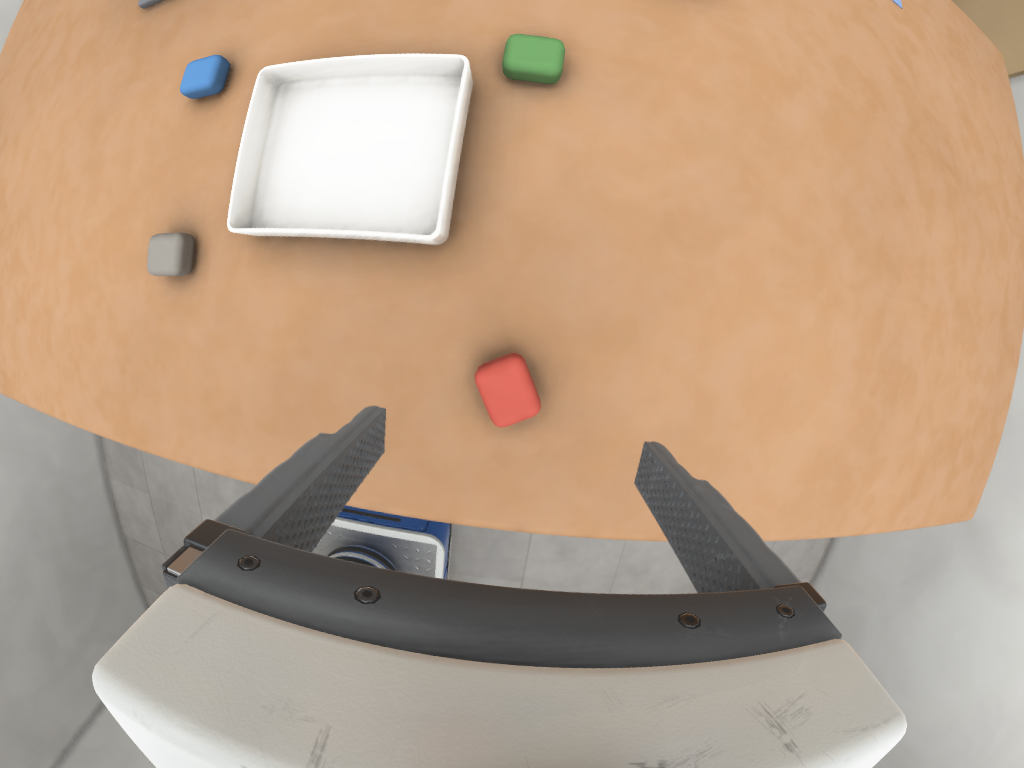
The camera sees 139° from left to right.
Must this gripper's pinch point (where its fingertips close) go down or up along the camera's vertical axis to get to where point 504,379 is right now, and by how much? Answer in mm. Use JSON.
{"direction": "up", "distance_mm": 35}

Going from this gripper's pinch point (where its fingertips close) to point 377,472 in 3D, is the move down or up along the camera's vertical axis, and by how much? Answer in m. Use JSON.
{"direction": "down", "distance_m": 0.037}

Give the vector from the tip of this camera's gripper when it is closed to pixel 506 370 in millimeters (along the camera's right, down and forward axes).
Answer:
(-4, -40, 64)

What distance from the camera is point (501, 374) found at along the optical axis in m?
0.270

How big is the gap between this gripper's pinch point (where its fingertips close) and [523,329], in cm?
10.9

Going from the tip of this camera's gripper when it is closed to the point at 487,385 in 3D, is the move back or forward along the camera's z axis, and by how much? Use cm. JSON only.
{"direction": "forward", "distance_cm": 6.5}

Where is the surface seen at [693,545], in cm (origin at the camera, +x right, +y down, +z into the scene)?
(6.4, 5.7, 13.4)

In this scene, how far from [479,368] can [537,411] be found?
1.87 inches

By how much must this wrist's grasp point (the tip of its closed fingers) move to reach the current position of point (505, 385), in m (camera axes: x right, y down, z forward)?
(-0.005, -0.031, 0.065)

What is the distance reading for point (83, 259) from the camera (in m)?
0.268

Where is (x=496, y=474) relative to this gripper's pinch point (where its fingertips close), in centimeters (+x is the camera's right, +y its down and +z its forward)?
(-1.3, 3.6, 10.8)

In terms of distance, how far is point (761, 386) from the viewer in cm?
29.9

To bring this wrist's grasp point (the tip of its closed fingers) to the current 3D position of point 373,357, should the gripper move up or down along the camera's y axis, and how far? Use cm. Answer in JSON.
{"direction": "up", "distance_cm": 5.1}

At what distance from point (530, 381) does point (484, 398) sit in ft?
0.105

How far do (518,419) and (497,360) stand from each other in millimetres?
41

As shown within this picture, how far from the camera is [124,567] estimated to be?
4.157 ft

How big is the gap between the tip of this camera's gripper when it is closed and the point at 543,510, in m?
0.135

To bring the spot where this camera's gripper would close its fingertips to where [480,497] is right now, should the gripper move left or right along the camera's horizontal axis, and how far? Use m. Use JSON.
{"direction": "left", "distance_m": 0.025}

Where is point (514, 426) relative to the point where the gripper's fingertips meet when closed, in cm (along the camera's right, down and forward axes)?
(0.1, -0.1, 9.9)

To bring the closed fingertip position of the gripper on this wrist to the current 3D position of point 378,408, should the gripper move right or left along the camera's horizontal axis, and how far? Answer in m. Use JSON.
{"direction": "left", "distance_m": 0.066}
